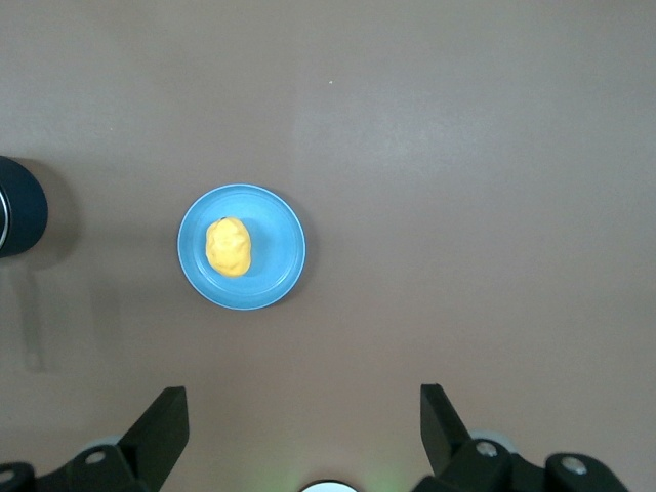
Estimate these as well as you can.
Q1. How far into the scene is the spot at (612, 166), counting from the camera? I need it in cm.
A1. Approximately 61.2 cm

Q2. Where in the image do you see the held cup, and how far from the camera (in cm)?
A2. The camera can't see the held cup from here.

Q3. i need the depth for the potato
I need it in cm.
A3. Approximately 57.7 cm

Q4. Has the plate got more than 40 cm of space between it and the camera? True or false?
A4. True

